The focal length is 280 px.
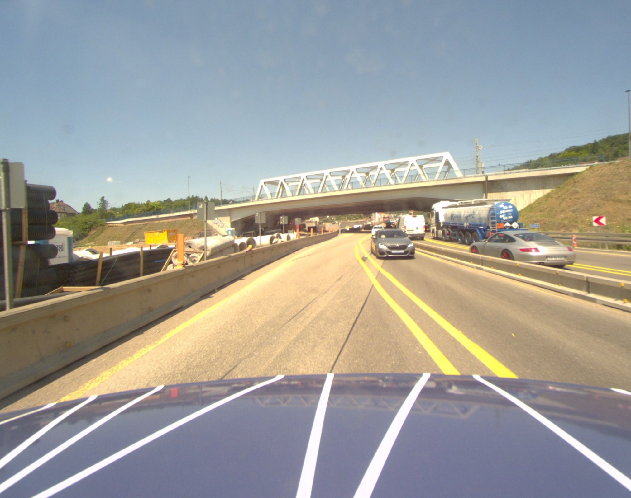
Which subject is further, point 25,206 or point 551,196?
point 551,196

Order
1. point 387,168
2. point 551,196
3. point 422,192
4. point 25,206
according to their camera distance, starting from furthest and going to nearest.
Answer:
point 387,168, point 422,192, point 551,196, point 25,206

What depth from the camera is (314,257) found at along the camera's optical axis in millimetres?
16347

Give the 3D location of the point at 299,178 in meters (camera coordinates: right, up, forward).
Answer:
(-4.13, 19.76, 78.19)

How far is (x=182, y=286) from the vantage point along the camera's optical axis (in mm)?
6177

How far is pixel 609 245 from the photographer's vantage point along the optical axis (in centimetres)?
1313

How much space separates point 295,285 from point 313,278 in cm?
123

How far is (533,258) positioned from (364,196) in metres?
40.9

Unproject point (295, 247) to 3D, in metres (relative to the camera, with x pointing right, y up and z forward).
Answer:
(-1.30, 0.14, 19.64)

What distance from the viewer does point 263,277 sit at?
402 inches

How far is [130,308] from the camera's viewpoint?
4648mm

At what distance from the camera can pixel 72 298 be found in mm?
6579

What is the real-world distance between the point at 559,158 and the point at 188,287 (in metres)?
43.9

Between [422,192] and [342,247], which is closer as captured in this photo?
[342,247]

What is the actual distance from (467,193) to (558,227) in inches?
699

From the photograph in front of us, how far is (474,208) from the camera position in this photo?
19803mm

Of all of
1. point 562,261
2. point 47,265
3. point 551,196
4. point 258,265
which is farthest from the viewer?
point 551,196

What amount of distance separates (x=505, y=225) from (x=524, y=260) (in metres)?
9.37

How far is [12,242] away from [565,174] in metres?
47.1

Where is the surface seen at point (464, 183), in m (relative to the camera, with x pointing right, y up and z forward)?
(21.57, 9.49, 39.23)

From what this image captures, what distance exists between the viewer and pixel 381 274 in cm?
994

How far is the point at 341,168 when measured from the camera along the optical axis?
67.2 metres

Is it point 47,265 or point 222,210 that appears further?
point 222,210
